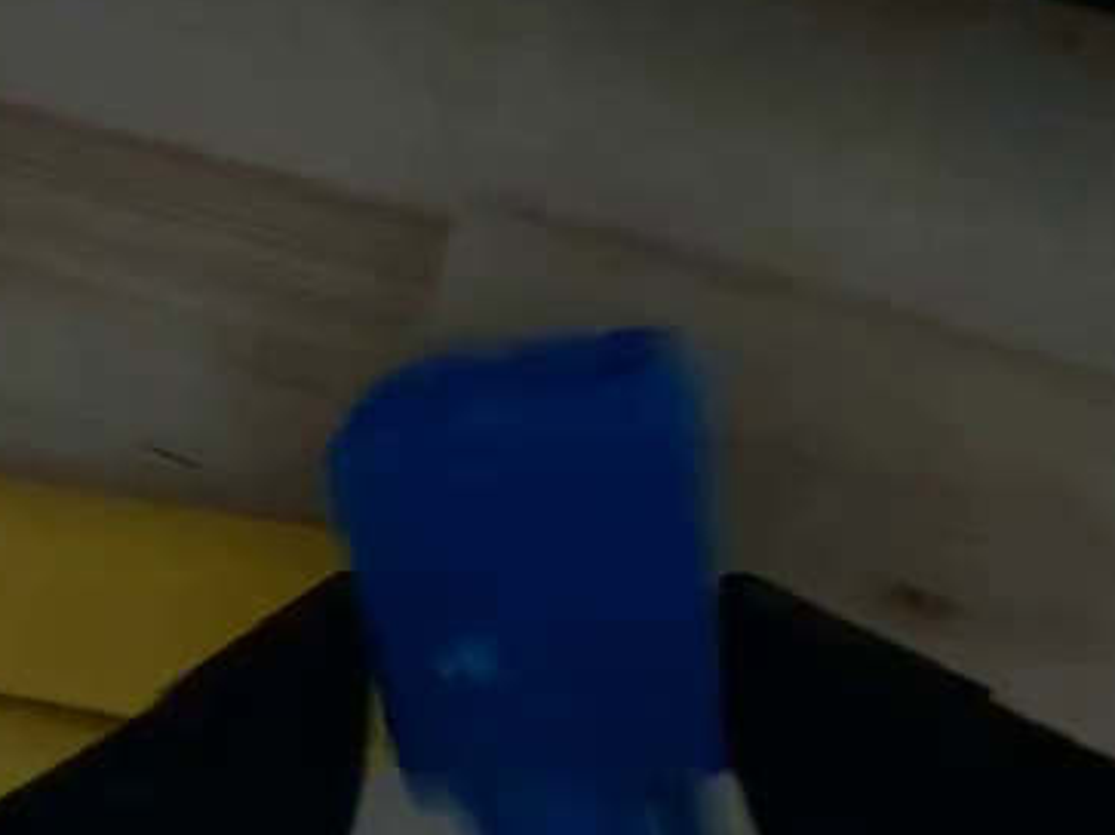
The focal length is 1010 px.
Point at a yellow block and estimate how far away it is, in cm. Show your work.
Position in the image: (13, 587)
Edge pixels: (41, 699), (74, 493)
Apparent size = √((74 − 41)² + (699 − 493)²) = 209 px
Physical size ≈ 2.5 cm
Depth = focal length × physical size / apparent size = 1010 × 2.5 / 209 = 12.1 cm
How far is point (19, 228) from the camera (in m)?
0.12
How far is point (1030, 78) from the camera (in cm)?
10.1
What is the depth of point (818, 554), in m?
0.12
